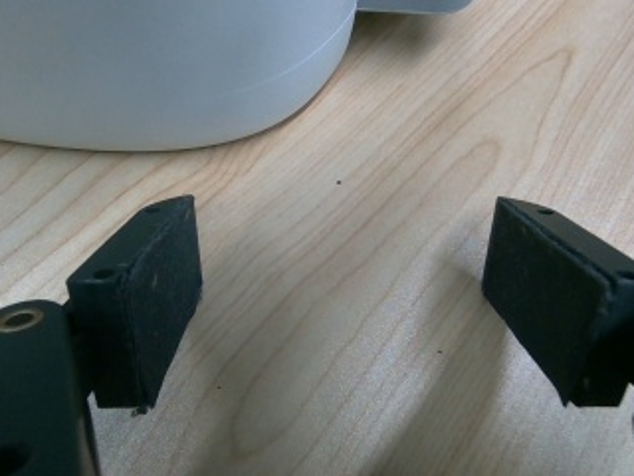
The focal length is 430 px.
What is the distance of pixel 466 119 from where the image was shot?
12.7cm

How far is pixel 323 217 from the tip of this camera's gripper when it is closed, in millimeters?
5

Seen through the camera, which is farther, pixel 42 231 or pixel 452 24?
pixel 452 24

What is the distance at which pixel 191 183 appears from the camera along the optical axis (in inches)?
4.57

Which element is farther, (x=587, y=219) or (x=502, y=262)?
(x=587, y=219)

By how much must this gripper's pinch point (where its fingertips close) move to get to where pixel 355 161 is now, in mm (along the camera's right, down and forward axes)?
(6, -17, 12)

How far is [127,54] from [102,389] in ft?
0.216

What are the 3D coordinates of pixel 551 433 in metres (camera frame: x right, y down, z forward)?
(0.050, 0.042, 0.091)

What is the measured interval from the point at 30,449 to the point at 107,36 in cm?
7.6

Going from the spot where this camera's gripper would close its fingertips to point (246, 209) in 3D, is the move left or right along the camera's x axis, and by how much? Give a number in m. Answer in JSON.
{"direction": "left", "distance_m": 0.023}

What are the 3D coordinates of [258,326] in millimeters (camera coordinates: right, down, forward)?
(-14, 20, 100)

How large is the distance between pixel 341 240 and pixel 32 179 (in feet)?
0.280

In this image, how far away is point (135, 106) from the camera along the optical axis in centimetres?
10.0

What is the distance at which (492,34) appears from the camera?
14.3 centimetres

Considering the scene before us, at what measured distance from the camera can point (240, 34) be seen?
0.297 feet

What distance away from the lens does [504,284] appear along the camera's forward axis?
8.6 centimetres

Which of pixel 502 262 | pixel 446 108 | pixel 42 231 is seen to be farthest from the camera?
pixel 446 108

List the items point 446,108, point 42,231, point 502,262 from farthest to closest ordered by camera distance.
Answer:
point 446,108
point 42,231
point 502,262

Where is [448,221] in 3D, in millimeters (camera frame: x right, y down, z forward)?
(34, -4, 113)

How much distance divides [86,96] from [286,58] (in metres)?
0.047

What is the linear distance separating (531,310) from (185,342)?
7.2cm

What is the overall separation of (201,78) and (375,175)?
0.167ft

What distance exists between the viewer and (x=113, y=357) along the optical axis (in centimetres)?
6.4

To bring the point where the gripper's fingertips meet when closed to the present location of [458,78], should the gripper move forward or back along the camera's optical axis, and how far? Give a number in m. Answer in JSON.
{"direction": "forward", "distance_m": 0.027}

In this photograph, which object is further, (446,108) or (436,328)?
(446,108)

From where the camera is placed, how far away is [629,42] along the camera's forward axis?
0.468ft

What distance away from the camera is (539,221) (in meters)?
0.077
